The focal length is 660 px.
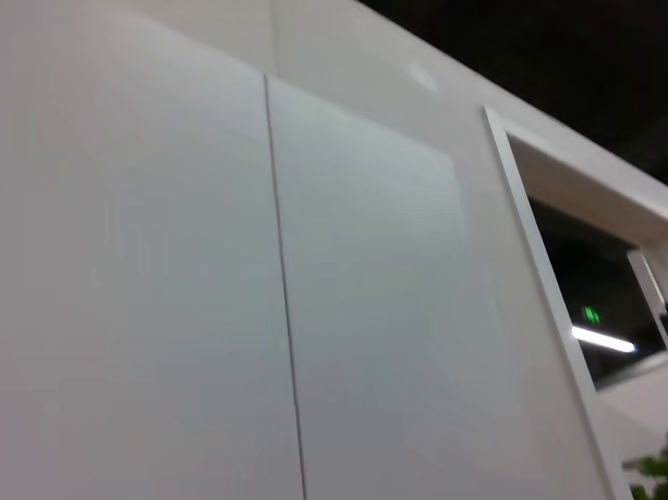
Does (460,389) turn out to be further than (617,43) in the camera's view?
No

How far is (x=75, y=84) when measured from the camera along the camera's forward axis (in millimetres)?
754

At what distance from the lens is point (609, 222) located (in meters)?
1.956

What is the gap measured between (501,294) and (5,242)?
2.606 ft

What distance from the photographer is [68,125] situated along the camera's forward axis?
0.718m

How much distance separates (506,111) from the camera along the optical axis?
1.561 metres

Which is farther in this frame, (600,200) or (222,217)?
(600,200)

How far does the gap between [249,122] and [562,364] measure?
2.240 feet

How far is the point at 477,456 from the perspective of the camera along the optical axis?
0.856 meters

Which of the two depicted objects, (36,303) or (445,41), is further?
(445,41)

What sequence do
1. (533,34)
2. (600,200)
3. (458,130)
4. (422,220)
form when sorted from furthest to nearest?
(533,34) → (600,200) → (458,130) → (422,220)

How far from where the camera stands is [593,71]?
9.548 feet

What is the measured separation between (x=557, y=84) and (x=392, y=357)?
2.481 m

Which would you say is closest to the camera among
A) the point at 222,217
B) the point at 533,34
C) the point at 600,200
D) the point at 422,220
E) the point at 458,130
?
the point at 222,217

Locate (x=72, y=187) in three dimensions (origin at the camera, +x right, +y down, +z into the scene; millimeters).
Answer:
(-266, -63, 681)

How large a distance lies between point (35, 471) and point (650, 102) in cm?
321.9

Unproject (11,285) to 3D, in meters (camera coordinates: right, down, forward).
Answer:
(-0.285, 0.032, 0.595)

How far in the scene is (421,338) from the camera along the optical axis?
0.905 m

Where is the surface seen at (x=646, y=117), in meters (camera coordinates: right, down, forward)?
(1.511, -0.643, 3.194)

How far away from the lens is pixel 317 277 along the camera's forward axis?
0.835 meters

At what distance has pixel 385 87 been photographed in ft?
4.030

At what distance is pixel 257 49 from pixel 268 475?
646 millimetres

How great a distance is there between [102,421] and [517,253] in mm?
878
